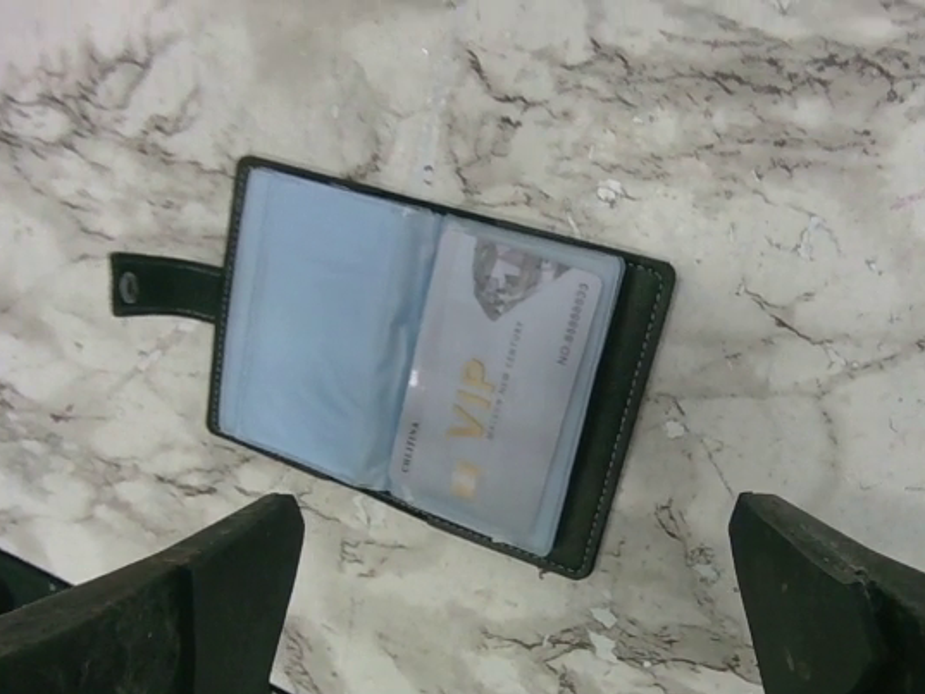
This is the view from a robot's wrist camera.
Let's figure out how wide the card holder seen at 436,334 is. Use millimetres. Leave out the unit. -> 98
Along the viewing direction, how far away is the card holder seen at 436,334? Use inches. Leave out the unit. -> 9.3
